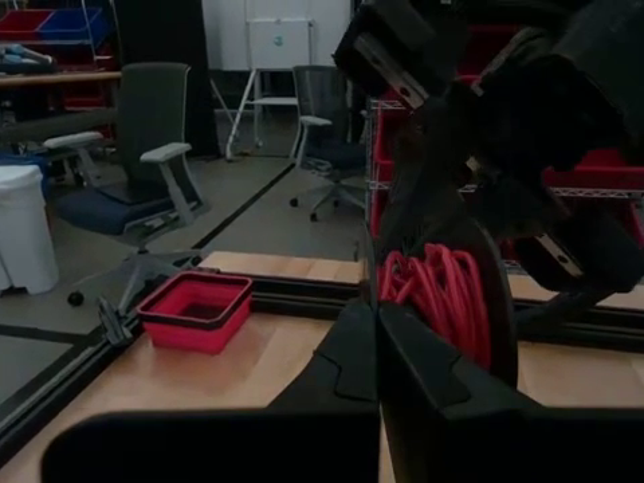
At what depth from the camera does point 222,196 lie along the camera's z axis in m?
3.56

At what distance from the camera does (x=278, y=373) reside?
0.49m

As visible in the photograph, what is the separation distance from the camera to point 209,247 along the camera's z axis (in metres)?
2.65

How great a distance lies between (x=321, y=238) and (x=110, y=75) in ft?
6.81

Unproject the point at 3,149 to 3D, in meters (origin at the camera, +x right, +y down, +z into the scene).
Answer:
(-1.992, -0.575, 2.787)

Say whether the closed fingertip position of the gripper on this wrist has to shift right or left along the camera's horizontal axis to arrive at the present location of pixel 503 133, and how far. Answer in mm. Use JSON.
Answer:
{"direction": "right", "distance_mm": 71}

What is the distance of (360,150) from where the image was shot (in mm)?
2913

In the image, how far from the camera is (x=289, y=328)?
57.0cm

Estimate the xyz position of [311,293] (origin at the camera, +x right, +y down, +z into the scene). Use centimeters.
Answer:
(-1.4, 7.4, 62.5)

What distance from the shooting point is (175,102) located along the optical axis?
192.4 cm

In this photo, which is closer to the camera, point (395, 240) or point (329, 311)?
point (395, 240)

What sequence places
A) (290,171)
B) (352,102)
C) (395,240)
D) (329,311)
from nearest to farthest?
(395,240) → (329,311) → (352,102) → (290,171)

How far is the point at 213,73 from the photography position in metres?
4.78

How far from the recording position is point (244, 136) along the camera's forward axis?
16.319 ft

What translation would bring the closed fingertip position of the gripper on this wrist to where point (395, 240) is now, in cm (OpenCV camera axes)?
(1.8, -2.0, 8.4)

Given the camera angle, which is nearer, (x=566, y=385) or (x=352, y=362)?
(x=352, y=362)

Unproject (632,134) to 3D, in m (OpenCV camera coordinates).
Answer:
(0.123, -0.042, 0.165)

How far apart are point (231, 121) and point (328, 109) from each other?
2180mm

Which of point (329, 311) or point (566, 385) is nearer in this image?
point (566, 385)

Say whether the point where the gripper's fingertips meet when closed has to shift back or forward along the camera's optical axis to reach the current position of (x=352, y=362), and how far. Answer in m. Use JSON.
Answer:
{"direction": "back", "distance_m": 0.038}

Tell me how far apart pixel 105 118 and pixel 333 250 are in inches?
75.02

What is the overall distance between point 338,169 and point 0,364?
2.07 metres

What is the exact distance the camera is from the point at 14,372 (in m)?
1.69

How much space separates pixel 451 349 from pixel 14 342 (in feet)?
7.41

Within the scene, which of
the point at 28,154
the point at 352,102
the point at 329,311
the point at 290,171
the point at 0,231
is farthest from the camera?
the point at 290,171

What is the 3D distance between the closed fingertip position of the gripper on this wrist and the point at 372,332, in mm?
25

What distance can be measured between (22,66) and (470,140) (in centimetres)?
409.7
